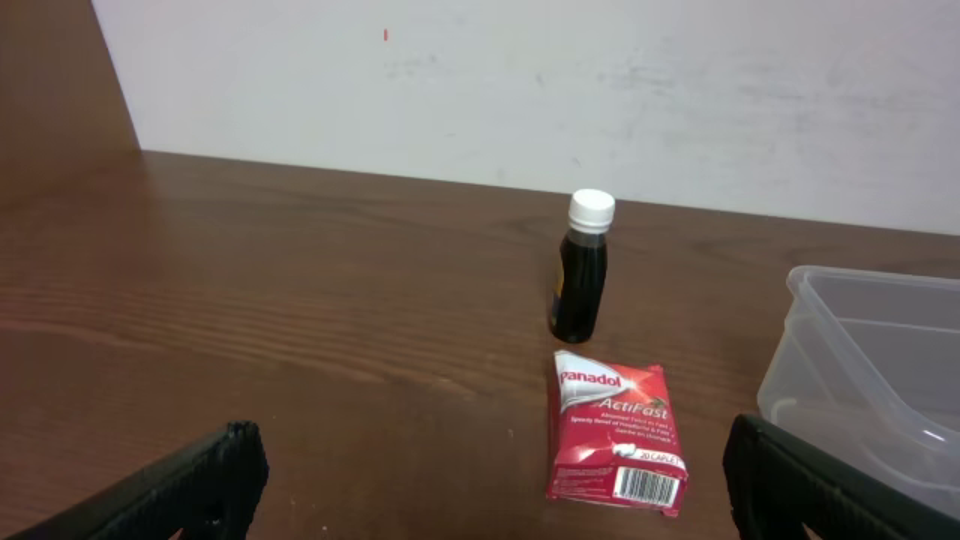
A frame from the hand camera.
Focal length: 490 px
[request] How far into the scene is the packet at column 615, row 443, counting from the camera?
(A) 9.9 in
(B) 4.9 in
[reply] A
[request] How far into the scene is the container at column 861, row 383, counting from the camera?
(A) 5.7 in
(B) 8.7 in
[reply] B
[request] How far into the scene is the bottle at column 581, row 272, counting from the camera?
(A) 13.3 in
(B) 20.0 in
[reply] A
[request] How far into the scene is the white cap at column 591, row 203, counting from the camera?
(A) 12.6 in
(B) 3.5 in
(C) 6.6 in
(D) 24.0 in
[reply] A
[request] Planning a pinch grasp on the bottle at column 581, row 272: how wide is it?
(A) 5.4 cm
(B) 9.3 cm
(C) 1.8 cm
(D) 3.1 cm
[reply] D
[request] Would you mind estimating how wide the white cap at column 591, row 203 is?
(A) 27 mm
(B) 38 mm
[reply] A
